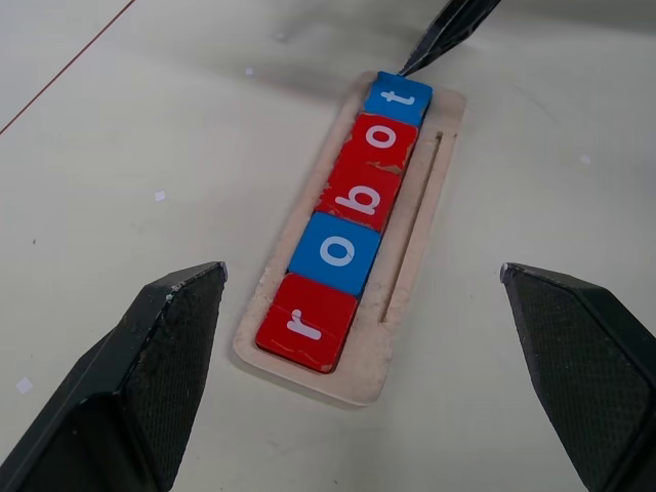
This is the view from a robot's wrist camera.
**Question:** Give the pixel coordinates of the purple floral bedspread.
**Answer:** I can't spot any purple floral bedspread.

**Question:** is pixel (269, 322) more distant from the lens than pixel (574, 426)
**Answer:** yes

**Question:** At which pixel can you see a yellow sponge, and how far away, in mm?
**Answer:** I can't find the yellow sponge in this picture.

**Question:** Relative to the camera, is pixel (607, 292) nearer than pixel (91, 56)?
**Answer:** yes

